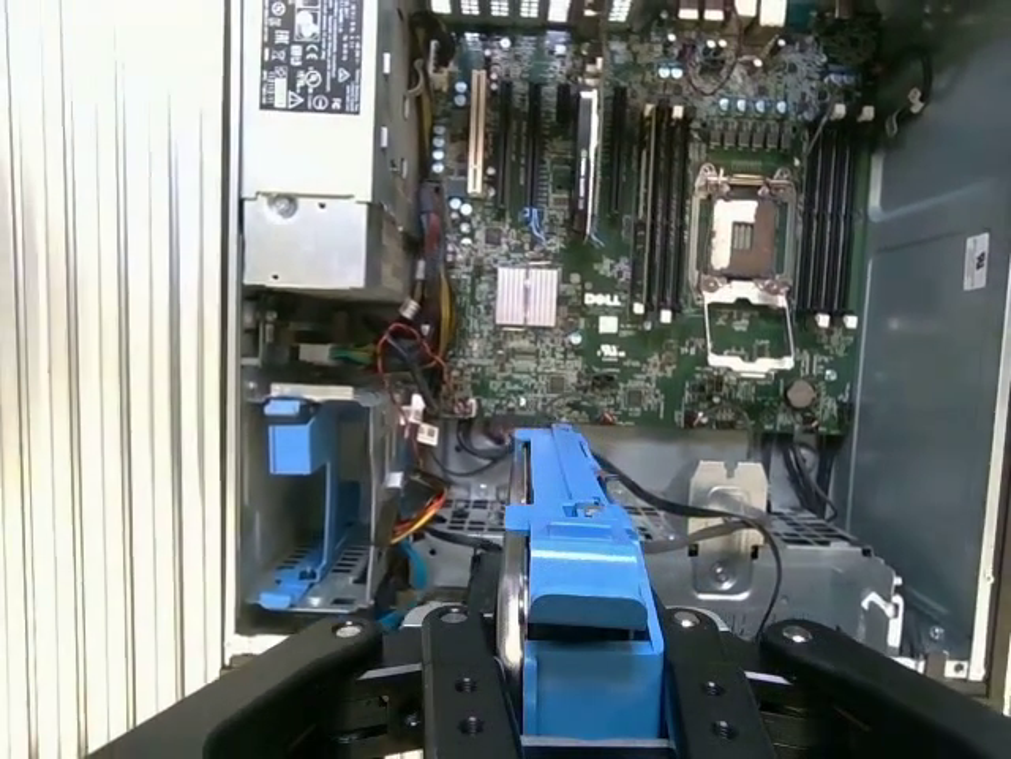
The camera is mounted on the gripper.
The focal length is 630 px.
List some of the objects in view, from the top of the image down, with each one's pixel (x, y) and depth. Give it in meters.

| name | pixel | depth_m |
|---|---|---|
| silver power supply | [329, 163] | 0.312 |
| green motherboard | [662, 226] | 0.455 |

